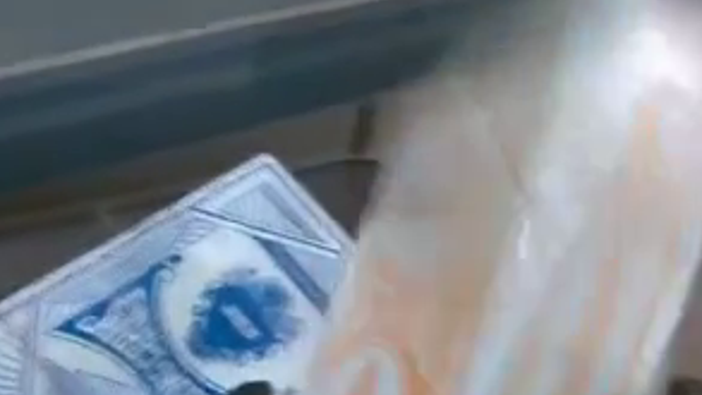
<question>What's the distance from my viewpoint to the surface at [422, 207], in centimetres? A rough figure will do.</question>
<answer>23</answer>
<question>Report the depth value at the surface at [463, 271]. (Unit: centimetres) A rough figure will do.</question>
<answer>21</answer>
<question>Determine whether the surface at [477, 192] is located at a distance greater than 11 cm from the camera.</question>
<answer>yes</answer>
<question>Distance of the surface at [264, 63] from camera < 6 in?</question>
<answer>no</answer>
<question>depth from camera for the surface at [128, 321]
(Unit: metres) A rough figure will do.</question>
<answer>0.16</answer>
